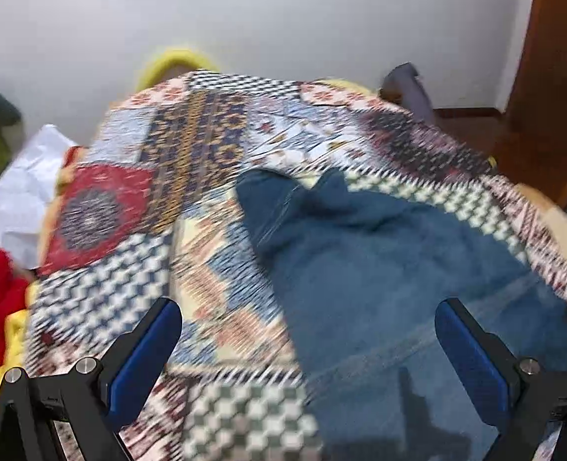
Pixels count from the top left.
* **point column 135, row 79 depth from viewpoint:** 1.151 metres.
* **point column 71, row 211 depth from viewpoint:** 0.404 metres.
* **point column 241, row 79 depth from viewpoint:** 0.623 metres.
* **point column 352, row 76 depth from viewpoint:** 1.419 metres.
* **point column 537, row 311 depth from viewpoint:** 0.191 metres.
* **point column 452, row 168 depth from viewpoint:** 0.436 metres.
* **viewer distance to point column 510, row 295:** 0.203 metres.
